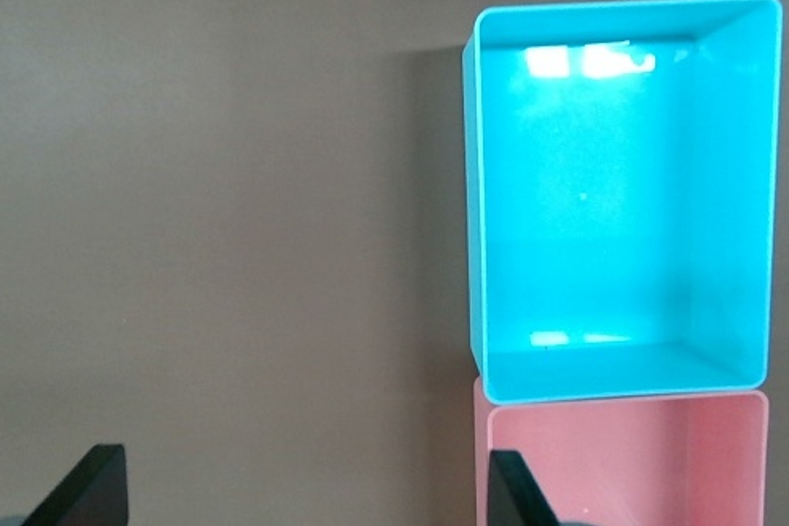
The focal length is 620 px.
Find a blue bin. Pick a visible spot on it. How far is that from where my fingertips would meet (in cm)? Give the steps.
Where the fingertips would meet: pixel (312, 463), depth ≈ 16.4 cm
Blue bin: pixel (624, 117), depth ≈ 58.3 cm
Forward = object depth - fingertip depth = 58.3 - 16.4 = 41.9 cm
Right of the fingertips ≈ 26.8 cm
Down from the fingertips ≈ -17.5 cm
Straight-line distance = √(forward² + right² + down²) = √(41.9² + 26.8² + (-17.5)²) = 52.7 cm
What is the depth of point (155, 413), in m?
0.61
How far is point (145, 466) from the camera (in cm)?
62.1
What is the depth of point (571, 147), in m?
0.59
